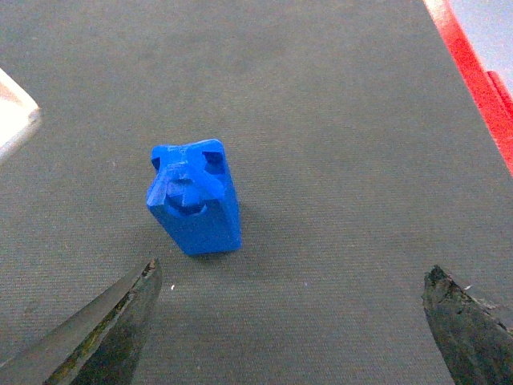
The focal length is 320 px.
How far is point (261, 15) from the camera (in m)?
0.44
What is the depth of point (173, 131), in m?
0.33
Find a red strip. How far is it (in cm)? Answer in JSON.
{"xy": [489, 91], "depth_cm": 33.1}
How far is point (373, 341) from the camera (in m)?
0.21
